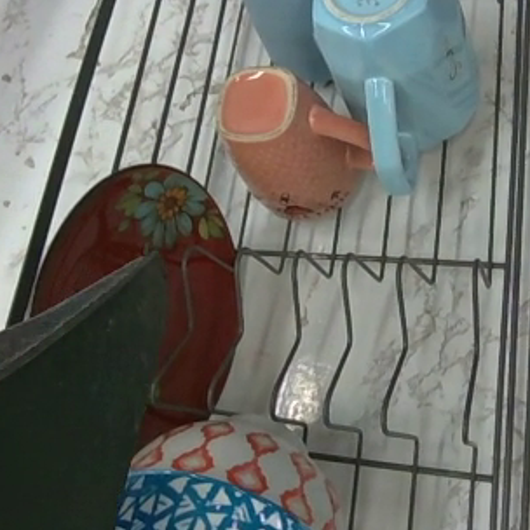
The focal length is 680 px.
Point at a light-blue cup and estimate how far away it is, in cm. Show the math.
Position in the image: (389, 20)
Edge pixels: (338, 89), (464, 30)
Span in pixels = √((464 − 338)² + (89 − 30)²) = 139 px
Real span ≈ 7.1 cm
Depth = focal length × real span ÷ span in pixels = 680 × 7.1 ÷ 139 = 34.7 cm
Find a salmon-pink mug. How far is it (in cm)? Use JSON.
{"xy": [300, 156], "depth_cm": 35.2}
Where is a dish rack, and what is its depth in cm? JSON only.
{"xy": [396, 339], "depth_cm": 39.4}
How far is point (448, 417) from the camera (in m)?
0.37
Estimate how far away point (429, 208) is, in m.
0.42
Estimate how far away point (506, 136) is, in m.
0.43
